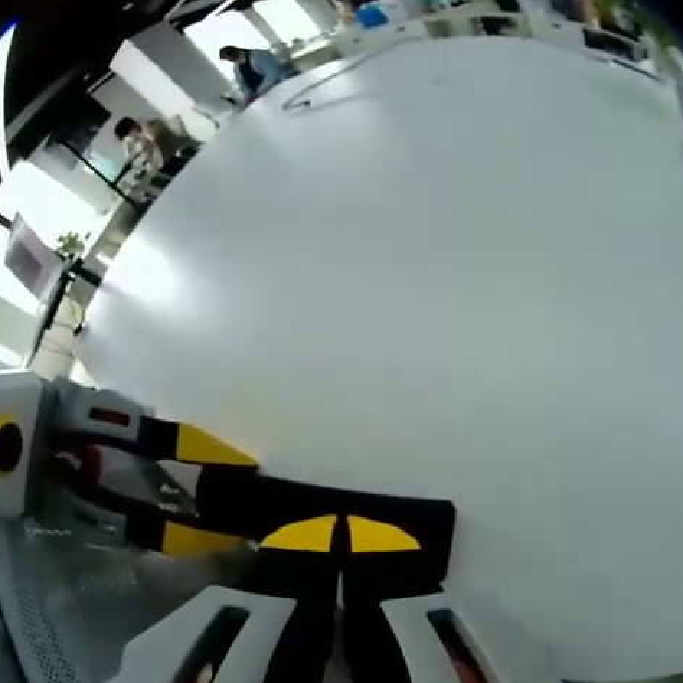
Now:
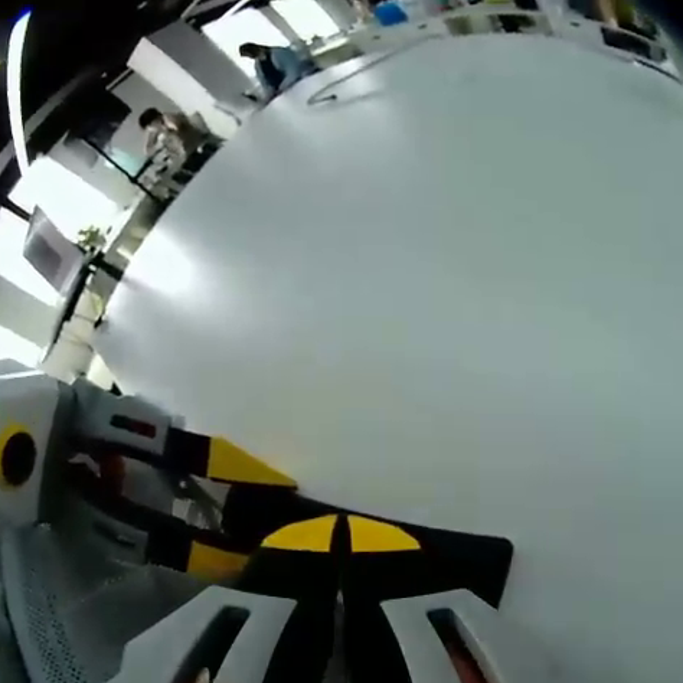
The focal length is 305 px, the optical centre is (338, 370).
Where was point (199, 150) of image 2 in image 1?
[178, 154]
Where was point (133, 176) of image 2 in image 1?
[111, 181]
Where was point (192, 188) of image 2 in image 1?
[170, 191]
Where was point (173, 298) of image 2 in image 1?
[151, 301]
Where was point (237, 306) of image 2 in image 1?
[211, 305]
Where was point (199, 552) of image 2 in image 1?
[172, 530]
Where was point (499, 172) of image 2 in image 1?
[459, 171]
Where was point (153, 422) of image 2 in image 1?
[127, 412]
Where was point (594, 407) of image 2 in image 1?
[548, 385]
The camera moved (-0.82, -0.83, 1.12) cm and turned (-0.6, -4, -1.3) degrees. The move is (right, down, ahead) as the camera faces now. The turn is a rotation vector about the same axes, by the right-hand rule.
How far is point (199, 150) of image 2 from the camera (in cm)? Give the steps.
Same point in image 1: (178, 154)
Lens distortion: too large to triangulate
Depth by eye ≈ 192.1 cm
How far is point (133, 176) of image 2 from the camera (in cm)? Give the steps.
Same point in image 1: (111, 181)
Lens distortion: too large to triangulate
Depth by eye ≈ 121.7 cm
